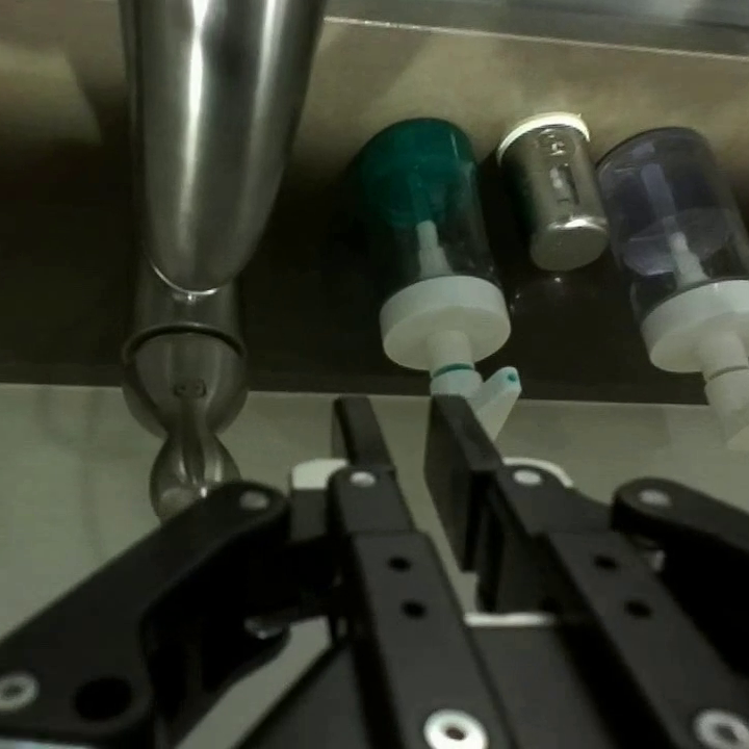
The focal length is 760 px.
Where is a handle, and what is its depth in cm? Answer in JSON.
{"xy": [191, 436], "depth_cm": 26.8}
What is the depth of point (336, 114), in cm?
38.4
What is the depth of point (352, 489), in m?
0.126
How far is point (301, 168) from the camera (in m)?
0.416
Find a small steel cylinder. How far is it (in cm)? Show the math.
Location: (557, 198)
Opposite edges: (531, 118), (585, 265)
Apparent size = √((585 - 531)² + (265 - 118)²) = 157 px
True size ≈ 8.1 cm
Depth = focal length · true size / apparent size = 760 · 8.1 / 157 = 39.2 cm
